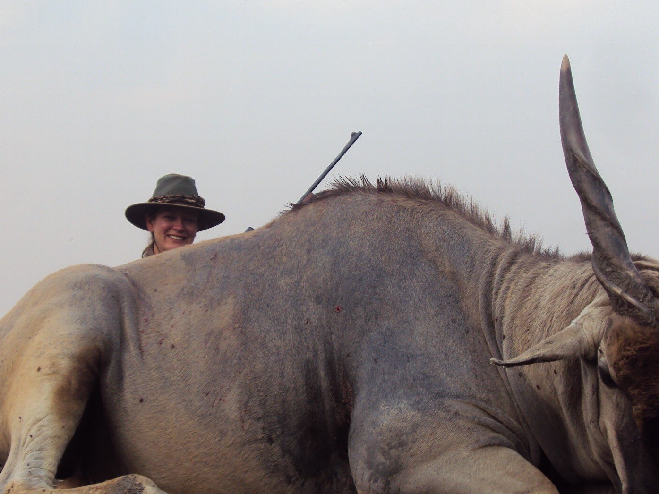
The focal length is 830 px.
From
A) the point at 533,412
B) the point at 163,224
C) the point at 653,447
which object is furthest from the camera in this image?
the point at 163,224

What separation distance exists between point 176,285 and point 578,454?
8.63 ft

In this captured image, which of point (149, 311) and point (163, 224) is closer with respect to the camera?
point (149, 311)

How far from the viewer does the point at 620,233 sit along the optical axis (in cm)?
402

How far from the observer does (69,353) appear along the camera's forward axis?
4827 millimetres

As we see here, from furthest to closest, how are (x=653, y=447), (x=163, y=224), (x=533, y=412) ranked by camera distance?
(x=163, y=224) → (x=533, y=412) → (x=653, y=447)

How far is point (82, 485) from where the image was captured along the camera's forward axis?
4958 mm

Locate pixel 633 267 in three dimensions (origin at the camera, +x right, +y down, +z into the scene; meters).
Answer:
(1.43, 0.09, 3.84)

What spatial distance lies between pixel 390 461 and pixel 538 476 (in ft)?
2.53

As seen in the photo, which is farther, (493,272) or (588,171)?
(493,272)

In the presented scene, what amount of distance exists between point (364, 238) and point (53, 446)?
2128 millimetres

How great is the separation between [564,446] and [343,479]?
127cm

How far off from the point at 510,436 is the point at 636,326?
1.20 meters

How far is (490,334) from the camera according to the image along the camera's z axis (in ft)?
15.7

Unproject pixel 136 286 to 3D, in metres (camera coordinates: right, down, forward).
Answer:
(-1.23, 0.26, 5.35)

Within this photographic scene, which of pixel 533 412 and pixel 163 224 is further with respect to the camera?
pixel 163 224

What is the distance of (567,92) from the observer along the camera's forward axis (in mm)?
4363

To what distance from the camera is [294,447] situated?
474 cm

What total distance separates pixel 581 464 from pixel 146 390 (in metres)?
2.53

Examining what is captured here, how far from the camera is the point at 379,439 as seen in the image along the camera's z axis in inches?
173

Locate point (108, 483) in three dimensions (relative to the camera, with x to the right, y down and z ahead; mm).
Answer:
(-1028, 1101, 3860)

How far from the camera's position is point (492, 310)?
484 centimetres

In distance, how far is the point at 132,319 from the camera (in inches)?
202
